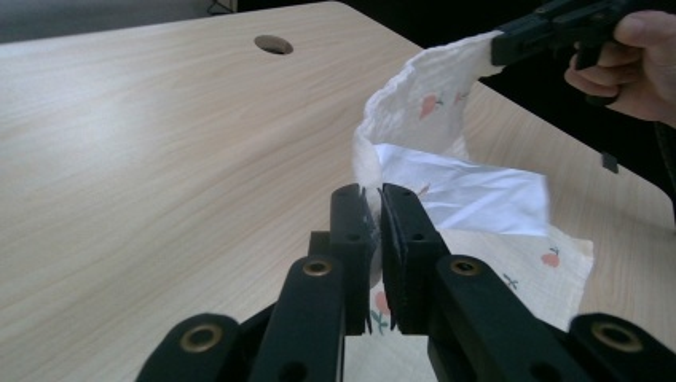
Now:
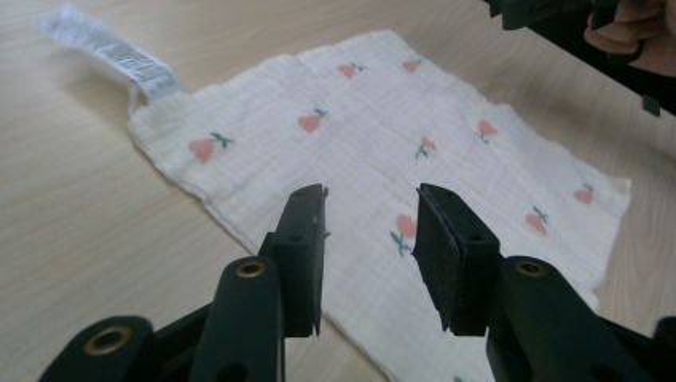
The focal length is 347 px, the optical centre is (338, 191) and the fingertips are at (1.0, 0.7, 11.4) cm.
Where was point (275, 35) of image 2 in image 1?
[264, 111]
